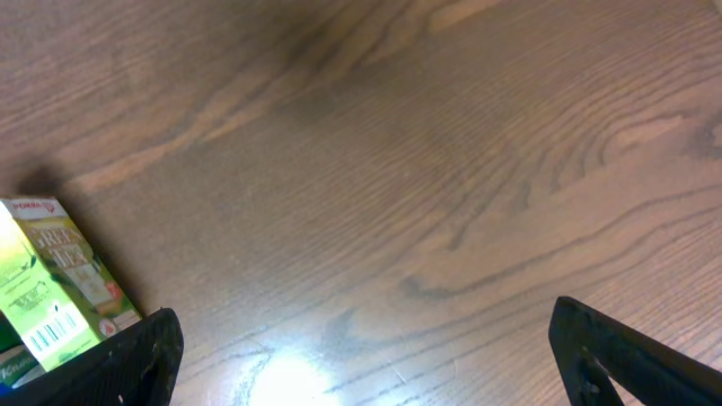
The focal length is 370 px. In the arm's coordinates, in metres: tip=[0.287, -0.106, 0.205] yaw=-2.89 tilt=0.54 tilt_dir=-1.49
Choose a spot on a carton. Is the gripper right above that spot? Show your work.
Carton: at (51, 283)
Where the gripper would land: (333, 268)
Offset right in the picture ≈ -0.184 m
Offset up in the picture ≈ -0.005 m
Picture right, in the arm's axes = (cos(yaw), sin(yaw)) = (cos(-2.89), sin(-2.89)) = (-0.969, -0.249)
Picture up, in the arm's axes = (-sin(yaw), cos(yaw)) = (0.249, -0.969)
Move = offset right × picture right + offset up × picture up = -0.184 × (-0.969, -0.249) + (-0.005) × (0.249, -0.969) = (0.177, 0.051) m
Goal = tip + move = (0.287, -0.106) + (0.177, 0.051) = (0.464, -0.055) m
Length of the move = √(0.177² + 0.051²) = 0.184 m
Lined up (within 0.02 m)? 0.184 ≥ 0.02, so no
